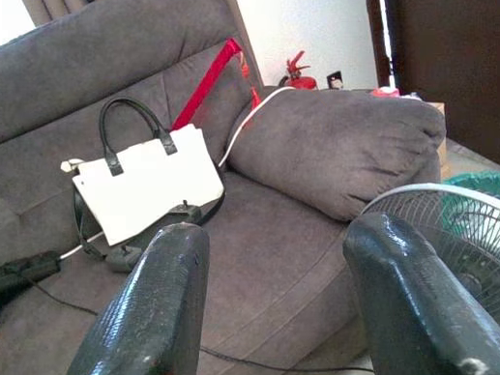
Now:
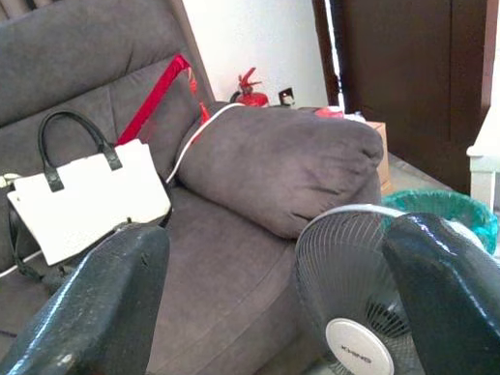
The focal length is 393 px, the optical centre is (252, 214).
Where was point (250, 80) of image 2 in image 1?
[298, 64]
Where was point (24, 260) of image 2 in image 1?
[88, 240]
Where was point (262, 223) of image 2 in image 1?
[317, 206]
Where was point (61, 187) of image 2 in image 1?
[121, 171]
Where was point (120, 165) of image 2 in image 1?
[175, 150]
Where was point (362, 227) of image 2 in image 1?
[428, 206]
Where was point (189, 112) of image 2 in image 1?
[240, 97]
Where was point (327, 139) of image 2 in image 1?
[385, 119]
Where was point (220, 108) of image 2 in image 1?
[272, 92]
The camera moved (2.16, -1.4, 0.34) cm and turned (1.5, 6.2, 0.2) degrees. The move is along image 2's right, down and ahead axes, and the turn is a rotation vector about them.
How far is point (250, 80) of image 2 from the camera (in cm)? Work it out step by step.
In image 1: (298, 64)
Lens distortion: small
With the camera's turn undone = (298, 64) rotated by (-1.5, -6.2, -0.2) degrees = (255, 77)
Shift in x = 255 - 250 = 5 px, too small to triangulate
Depth by eye ≈ 162.8 cm
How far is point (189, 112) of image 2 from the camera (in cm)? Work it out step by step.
In image 1: (240, 97)
Lens distortion: small
With the camera's turn undone = (240, 97) rotated by (-1.5, -6.2, -0.2) degrees = (197, 107)
Shift in x = 197 - 189 = 8 px, too small to triangulate
Depth by eye ≈ 102.3 cm
